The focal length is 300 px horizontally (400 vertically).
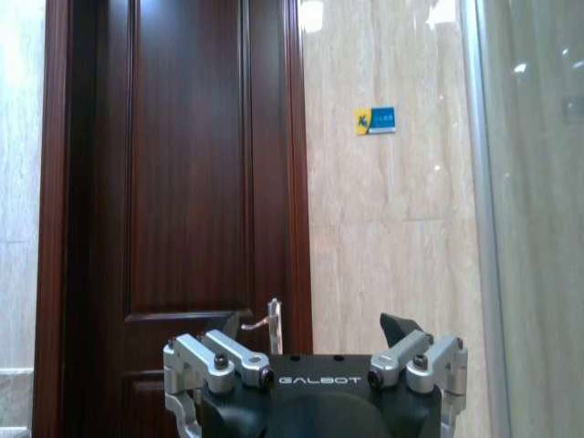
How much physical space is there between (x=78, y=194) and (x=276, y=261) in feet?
2.12

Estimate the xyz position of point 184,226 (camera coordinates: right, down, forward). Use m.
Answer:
(-0.362, 0.008, 0.980)

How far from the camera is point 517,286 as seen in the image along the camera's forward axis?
29.35 inches

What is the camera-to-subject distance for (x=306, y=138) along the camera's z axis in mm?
895

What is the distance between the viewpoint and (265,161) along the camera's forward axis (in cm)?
99.2

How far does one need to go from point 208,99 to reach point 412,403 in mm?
1041

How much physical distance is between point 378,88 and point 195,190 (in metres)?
0.63

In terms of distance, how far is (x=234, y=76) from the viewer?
1.03 meters

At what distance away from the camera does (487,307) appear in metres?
0.80

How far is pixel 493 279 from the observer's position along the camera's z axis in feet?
2.61

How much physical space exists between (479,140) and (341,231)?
0.44m

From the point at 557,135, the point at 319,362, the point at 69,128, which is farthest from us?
the point at 69,128

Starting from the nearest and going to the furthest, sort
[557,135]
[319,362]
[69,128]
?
[319,362]
[557,135]
[69,128]

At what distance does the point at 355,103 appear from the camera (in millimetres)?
901

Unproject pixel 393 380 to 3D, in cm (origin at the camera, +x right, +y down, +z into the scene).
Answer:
(4.1, 4.9, 12.3)

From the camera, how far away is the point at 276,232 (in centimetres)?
96.7

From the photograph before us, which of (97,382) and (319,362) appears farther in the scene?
(97,382)

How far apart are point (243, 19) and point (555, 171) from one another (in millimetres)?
990

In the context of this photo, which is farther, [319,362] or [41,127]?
[41,127]

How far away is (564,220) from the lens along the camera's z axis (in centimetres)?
71.1

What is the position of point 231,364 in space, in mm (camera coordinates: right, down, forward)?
(-28, 46, 129)

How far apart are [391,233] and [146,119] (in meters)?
0.86

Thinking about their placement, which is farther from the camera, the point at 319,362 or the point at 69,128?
the point at 69,128
